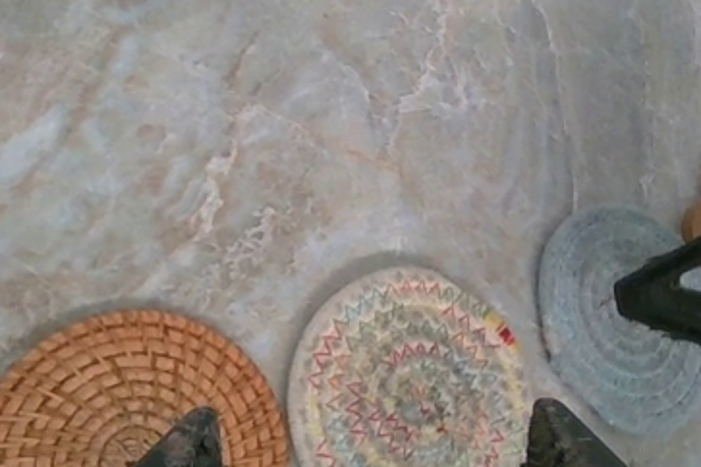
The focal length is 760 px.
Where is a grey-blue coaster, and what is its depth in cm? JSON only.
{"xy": [640, 377], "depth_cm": 34.5}
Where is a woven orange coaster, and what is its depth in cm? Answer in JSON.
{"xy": [103, 386], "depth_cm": 25.4}
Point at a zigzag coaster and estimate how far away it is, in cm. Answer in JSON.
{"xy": [408, 377], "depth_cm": 29.9}
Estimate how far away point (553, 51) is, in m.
0.396
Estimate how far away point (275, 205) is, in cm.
30.6
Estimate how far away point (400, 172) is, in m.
0.335
